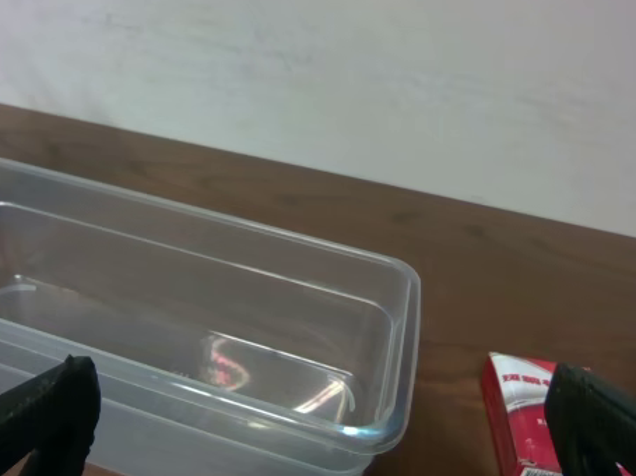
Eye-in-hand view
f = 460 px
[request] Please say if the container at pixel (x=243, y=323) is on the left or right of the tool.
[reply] left
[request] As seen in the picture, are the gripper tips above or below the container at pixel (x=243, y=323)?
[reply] below
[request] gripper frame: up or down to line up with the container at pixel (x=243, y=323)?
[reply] down
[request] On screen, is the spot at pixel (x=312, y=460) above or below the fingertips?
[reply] below
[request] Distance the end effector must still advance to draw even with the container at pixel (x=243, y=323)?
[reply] approximately 21.3 centimeters
